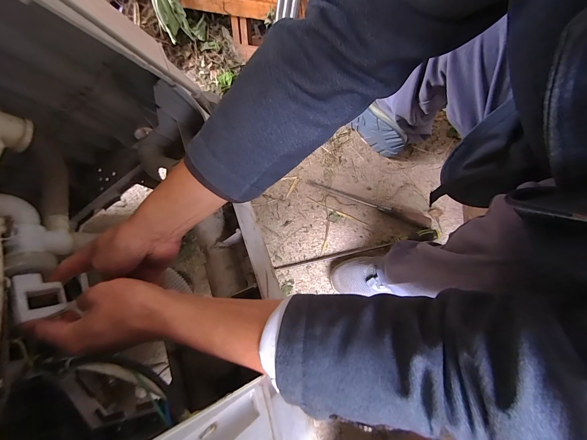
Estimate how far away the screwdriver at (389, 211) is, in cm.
65.9
